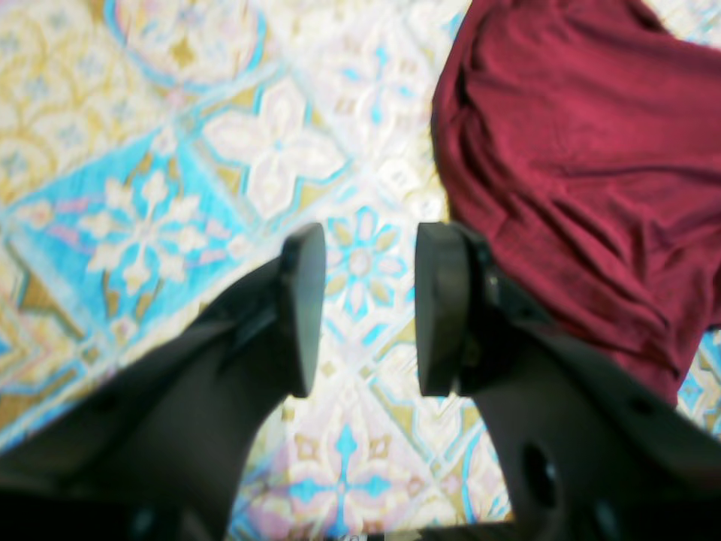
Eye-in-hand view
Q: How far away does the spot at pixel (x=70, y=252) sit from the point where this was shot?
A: Approximately 0.213 meters
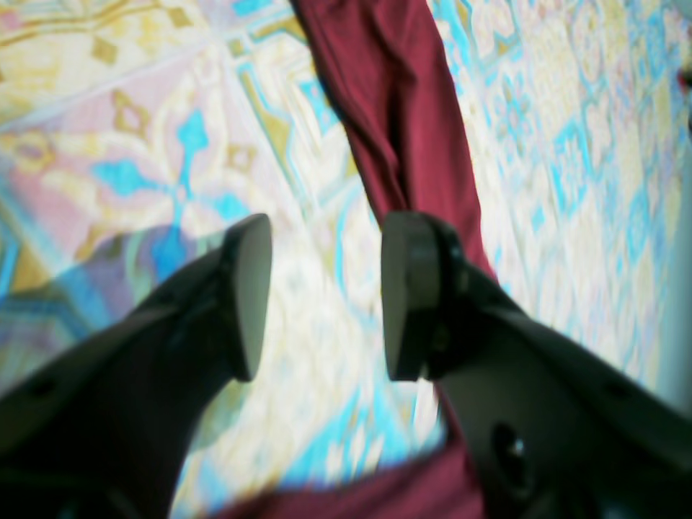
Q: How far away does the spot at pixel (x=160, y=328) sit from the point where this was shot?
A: Approximately 0.074 meters
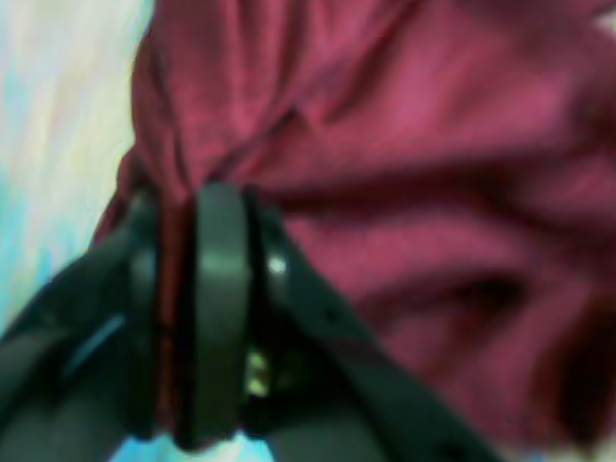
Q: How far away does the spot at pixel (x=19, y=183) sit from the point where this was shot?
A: Approximately 0.223 meters
